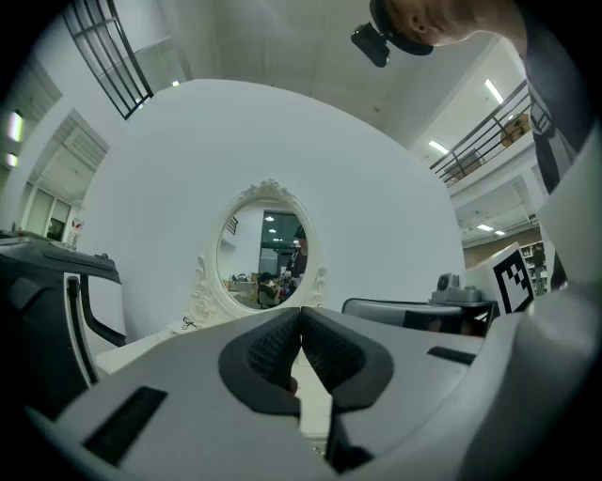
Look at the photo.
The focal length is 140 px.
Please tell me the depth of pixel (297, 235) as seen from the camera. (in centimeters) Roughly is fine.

Depth: 75 centimeters.

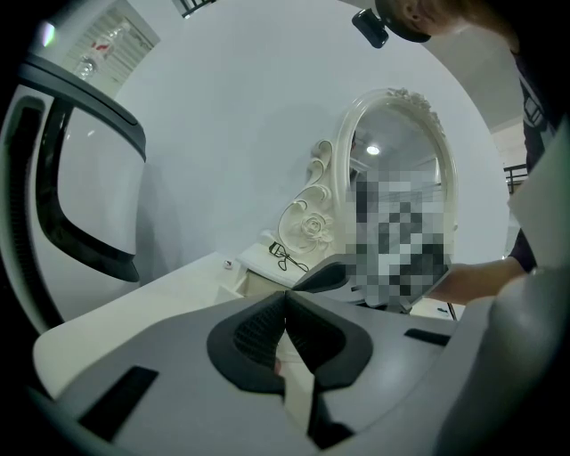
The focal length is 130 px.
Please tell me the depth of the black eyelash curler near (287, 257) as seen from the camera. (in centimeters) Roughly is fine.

Depth: 30 centimeters.

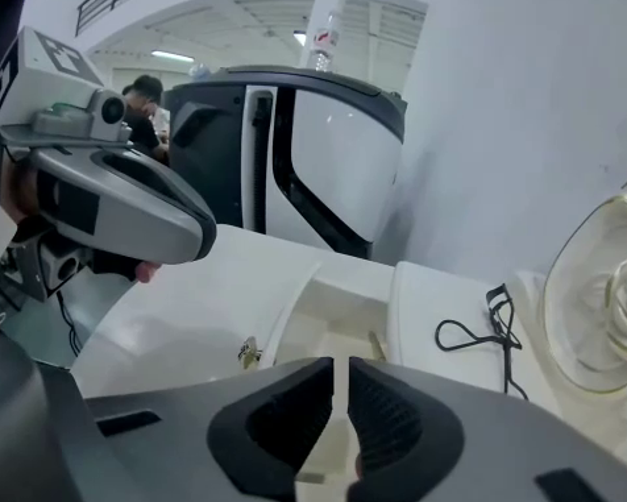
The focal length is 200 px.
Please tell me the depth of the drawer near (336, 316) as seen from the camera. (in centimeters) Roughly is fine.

Depth: 19 centimeters.

